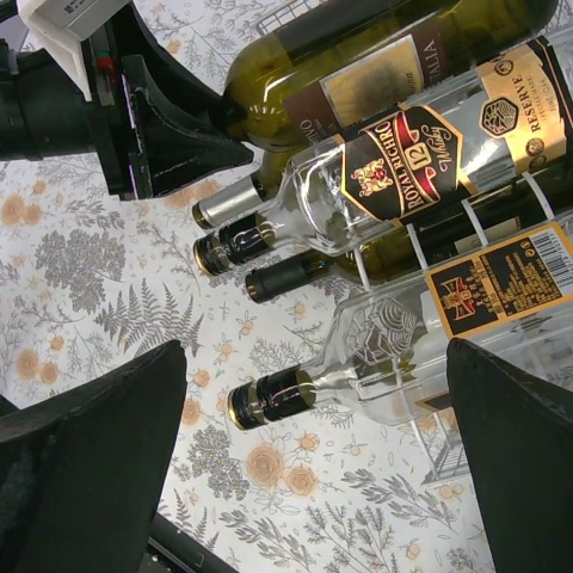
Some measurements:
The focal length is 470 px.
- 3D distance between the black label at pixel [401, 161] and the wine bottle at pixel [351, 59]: 8cm.
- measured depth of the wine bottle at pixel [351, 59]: 28cm.
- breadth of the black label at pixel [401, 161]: 7cm.
